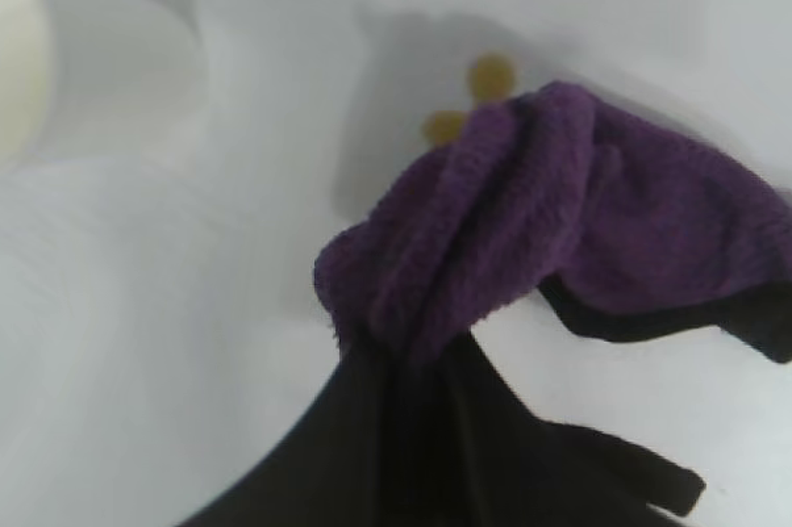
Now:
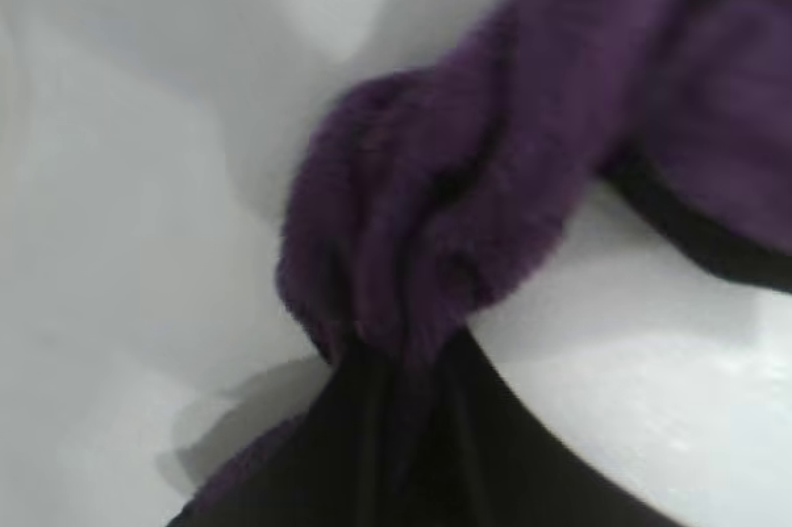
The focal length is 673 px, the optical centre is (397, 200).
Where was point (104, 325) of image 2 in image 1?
[231, 217]
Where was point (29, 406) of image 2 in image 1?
[183, 268]
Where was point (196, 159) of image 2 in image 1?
[290, 115]
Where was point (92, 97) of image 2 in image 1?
[232, 78]
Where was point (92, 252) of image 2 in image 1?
[226, 172]
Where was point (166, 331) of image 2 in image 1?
[267, 222]
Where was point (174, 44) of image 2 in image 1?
[281, 45]
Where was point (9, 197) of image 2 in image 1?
[181, 137]
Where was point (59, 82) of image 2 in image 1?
[214, 68]
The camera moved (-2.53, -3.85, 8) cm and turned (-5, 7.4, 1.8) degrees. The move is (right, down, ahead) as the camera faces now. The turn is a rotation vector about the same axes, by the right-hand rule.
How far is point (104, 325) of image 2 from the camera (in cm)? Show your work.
In image 1: (231, 217)
Lens distortion: small
With the camera's turn undone = (231, 217) rotated by (5, -7.4, -1.8) degrees = (135, 164)
Disparity in y = 164 - 325 = -161 px
Pixels from centre = 164 - 200 = -36 px
Depth = (focal length × move down - pixels from centre × move ahead) / disparity = (673 × (-3.85) - (-36) × 8) / (-161) = (-2591.05 - (-288)) / (-161) = -2303.05 / (-161) = 14.3 cm
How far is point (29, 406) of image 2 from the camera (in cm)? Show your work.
In image 1: (183, 268)
Lens distortion: small
With the camera's turn undone = (183, 268) rotated by (5, -7.4, -1.8) degrees = (86, 219)
Disparity in y = 219 - 406 = -187 px
Pixels from centre = 219 - 200 = 19 px
Depth = (focal length × move down - pixels from centre × move ahead) / disparity = (673 × (-3.85) - 19 × 8) / (-187) = (-2591.05 - 152) / (-187) = -2743.05 / (-187) = 14.7 cm
